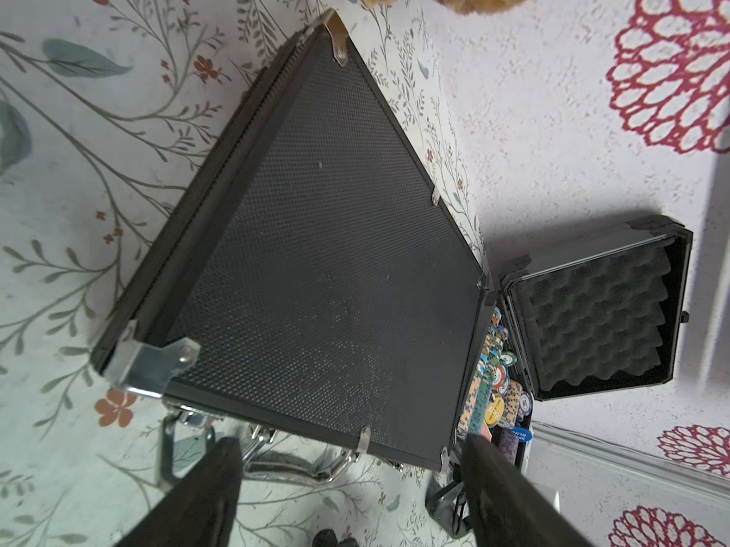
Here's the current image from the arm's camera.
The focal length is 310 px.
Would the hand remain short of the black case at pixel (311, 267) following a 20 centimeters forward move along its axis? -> Nope.
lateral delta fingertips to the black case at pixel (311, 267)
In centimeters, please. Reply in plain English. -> 2.8 centimeters left, more or less.
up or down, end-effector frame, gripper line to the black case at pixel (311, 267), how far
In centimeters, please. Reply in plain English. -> A correction of 1.1 centimeters up.
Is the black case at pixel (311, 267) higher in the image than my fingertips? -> Yep.
